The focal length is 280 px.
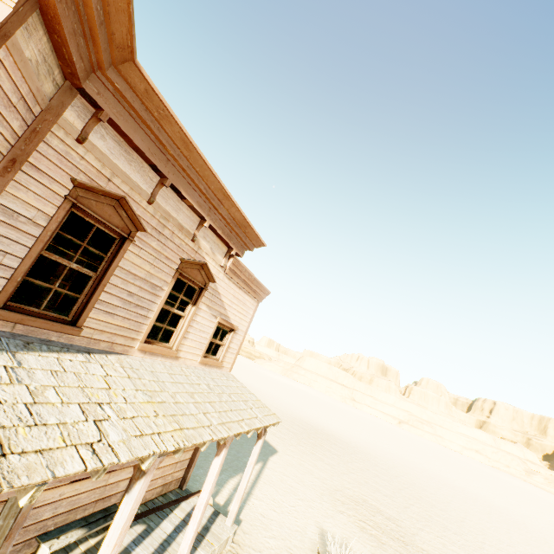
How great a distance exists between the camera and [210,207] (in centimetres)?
628

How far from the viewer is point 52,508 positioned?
4914 millimetres

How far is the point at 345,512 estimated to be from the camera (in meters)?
12.3

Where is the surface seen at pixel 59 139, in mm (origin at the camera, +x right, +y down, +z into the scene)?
(-2927, -1845, 3725)

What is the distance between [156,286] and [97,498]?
4558 mm

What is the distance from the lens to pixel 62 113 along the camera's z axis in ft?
12.0

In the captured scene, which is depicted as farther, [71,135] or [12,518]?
[12,518]

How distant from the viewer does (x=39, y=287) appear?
21.2 feet

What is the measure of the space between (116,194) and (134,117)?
47.7 inches

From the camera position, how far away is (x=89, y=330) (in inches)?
186

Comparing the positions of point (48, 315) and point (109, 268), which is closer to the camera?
point (48, 315)

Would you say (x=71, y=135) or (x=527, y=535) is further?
(x=527, y=535)

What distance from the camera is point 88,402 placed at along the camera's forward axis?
352 cm

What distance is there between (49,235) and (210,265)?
11.9ft

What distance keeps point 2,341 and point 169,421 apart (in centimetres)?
245

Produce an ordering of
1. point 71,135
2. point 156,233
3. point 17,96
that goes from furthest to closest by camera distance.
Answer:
point 156,233, point 71,135, point 17,96

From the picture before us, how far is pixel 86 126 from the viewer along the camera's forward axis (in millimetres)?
3922

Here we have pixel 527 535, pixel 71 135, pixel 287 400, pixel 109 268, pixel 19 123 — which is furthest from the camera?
pixel 287 400

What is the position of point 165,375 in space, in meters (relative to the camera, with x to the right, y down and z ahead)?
(-2.35, 2.08, 5.86)

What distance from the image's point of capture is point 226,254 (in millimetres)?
7605

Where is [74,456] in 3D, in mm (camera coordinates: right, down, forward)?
(-1971, 1752, 2701)

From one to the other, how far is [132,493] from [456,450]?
100 meters

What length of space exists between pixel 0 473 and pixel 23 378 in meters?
1.31
